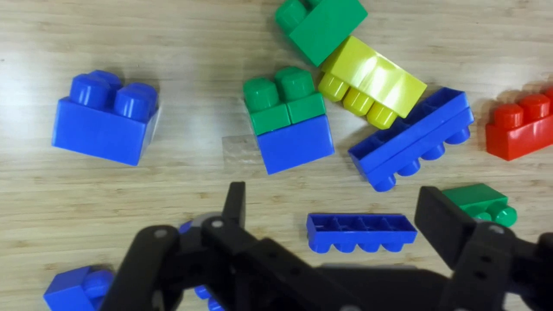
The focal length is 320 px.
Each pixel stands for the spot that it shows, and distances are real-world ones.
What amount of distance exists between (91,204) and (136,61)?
0.156m

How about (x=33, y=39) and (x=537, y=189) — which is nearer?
(x=33, y=39)

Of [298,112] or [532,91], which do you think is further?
[532,91]

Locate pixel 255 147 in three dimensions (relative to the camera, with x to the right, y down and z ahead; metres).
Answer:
(-0.023, -0.010, 0.336)

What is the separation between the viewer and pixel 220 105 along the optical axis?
31.4cm

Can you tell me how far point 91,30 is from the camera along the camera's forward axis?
0.272 m

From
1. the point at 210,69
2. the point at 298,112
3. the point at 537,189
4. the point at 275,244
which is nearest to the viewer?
the point at 275,244

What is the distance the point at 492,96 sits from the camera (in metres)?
0.364

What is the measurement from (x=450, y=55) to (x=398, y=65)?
5.9cm

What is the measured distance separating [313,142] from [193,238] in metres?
0.180

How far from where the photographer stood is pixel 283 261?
89 mm

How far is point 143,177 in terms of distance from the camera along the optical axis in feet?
1.072

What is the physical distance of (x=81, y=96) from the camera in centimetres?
24.2

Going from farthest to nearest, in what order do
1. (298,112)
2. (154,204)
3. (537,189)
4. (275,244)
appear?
(537,189) > (154,204) > (298,112) > (275,244)

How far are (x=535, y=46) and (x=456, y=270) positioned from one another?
1.260 feet

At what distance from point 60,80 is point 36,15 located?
0.174 feet

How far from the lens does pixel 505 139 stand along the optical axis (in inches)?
13.97

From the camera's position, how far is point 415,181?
1.277 ft

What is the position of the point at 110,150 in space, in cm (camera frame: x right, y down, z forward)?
(-13.5, -0.6, 25.7)

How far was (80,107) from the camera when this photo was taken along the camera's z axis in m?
0.242

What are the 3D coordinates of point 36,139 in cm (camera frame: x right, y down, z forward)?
(-22.3, -1.7, 29.5)

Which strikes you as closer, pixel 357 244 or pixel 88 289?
pixel 88 289

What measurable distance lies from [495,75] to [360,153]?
17.6cm
